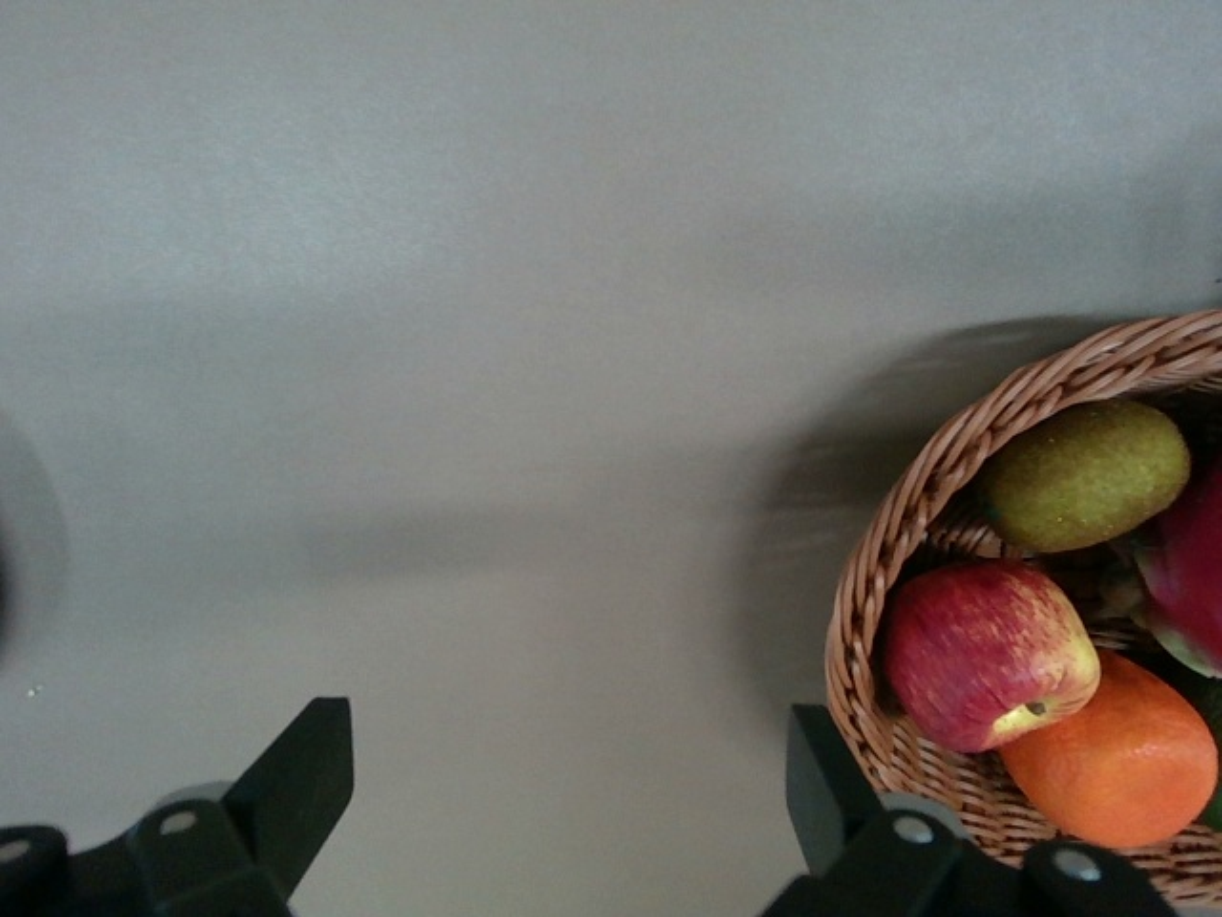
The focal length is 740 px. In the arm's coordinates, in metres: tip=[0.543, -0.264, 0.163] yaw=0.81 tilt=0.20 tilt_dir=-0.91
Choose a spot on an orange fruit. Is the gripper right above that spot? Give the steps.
Orange fruit: at (1121, 774)
Where the gripper would land: (604, 498)
Error right in the image ~ 0.193 m
Error up in the image ~ -0.084 m
Image right, in the arm's axes = (cos(yaw), sin(yaw)) = (cos(0.81), sin(0.81)) = (0.689, 0.724)
Image up, in the arm's axes = (-sin(yaw), cos(yaw)) = (-0.724, 0.689)
Move = error right * image right + error up * image up = 0.193 * (0.689, 0.724) + (-0.084) * (-0.724, 0.689) = (0.194, 0.082) m
Goal = tip + move = (0.543, -0.264) + (0.194, 0.082) = (0.737, -0.182) m
Length of the move = sqrt(0.194**2 + 0.082**2) = 0.211 m
Lined up (within 0.02 m)? 0.211 >= 0.02, so no
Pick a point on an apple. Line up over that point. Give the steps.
Apple: at (990, 658)
Where the gripper would land: (604, 498)
Error right in the image ~ 0.135 m
Error up in the image ~ -0.030 m
Image right, in the arm's axes = (cos(yaw), sin(yaw)) = (cos(0.81), sin(0.81)) = (0.689, 0.724)
Image up, in the arm's axes = (-sin(yaw), cos(yaw)) = (-0.724, 0.689)
Move = error right * image right + error up * image up = 0.135 * (0.689, 0.724) + (-0.030) * (-0.724, 0.689) = (0.115, 0.077) m
Goal = tip + move = (0.543, -0.264) + (0.115, 0.077) = (0.658, -0.187) m
Length of the move = sqrt(0.115**2 + 0.077**2) = 0.138 m
Lined up before the move (within 0.02 m)? 0.138 >= 0.02, so no
